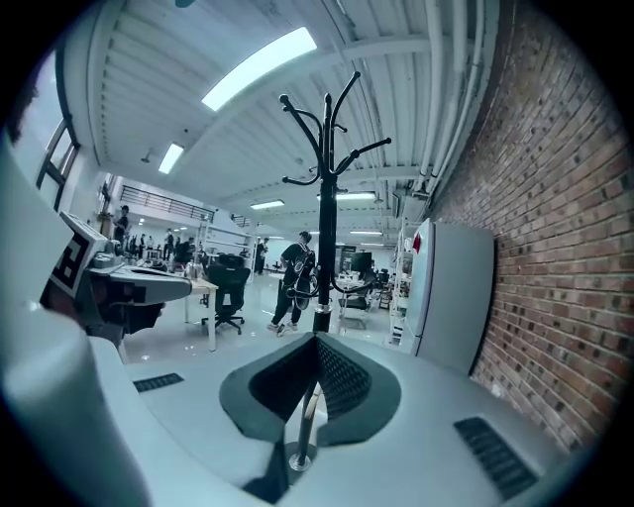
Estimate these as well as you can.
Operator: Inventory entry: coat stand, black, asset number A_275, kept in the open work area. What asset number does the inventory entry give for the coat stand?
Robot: A_275
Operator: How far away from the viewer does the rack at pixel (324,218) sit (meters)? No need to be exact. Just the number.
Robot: 0.4
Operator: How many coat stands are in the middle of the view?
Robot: One
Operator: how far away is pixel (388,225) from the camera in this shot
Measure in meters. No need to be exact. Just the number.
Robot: 4.1
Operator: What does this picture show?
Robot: It shows a fisheye view of an open office or workshop with a black coat stand in the centre, desks and chairs behind it, and a brick wall on the right.
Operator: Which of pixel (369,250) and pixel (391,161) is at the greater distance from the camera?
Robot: pixel (369,250)
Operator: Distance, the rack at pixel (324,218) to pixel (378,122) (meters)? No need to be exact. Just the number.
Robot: 2.1
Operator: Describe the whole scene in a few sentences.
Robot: A wide fisheye view shows a large, bright indoor workspace with a white corrugated ceiling, long ceiling lights and a brick wall on the right. A black coat stand rises in the middle, with a pale tall cabinet or fridge beside the brick wall and a person in dark clothes behind the stand. Desks, office chairs and more people can be seen on the left and further back.
